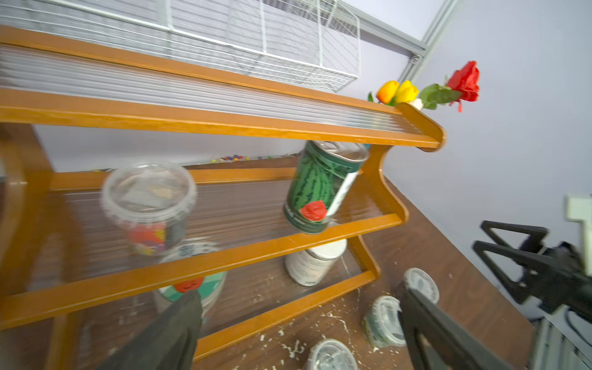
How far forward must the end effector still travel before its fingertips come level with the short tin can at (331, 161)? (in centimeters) Roughly 14.5 cm.
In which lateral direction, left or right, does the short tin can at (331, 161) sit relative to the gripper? Right.
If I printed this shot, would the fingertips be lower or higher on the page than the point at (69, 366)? Higher.
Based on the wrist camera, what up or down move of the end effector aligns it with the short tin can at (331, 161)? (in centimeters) Up by 0.7 cm.
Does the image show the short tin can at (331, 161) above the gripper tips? Yes.
